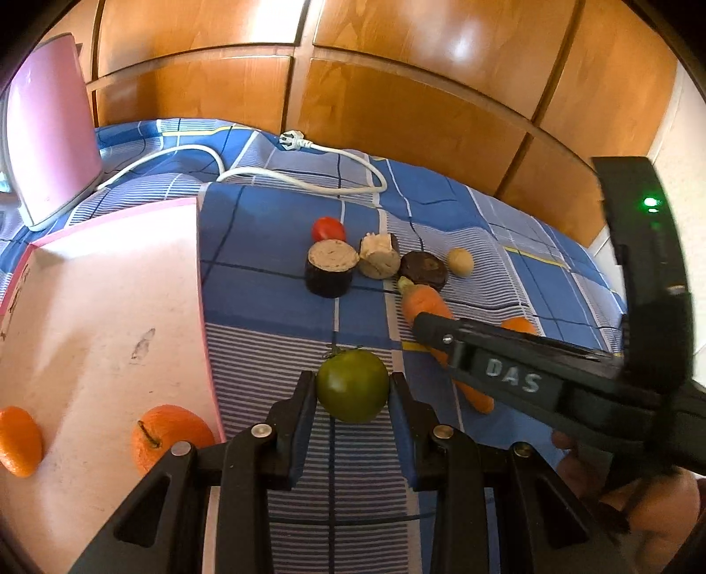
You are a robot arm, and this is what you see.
Q1. Check whether the width of the green tomato at pixel (354, 379) is under 5 cm. Yes or no?
A1. yes

